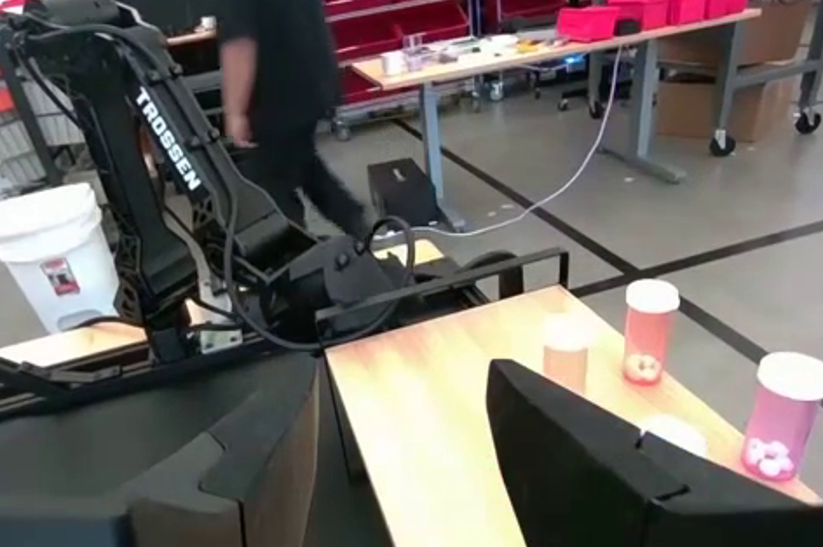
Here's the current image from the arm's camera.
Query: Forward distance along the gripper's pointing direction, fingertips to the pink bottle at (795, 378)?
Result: 12.4 centimetres
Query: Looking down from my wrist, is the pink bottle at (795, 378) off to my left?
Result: nope
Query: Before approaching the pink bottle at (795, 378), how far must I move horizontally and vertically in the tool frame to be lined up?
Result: right by 19.0 centimetres; down by 7.1 centimetres
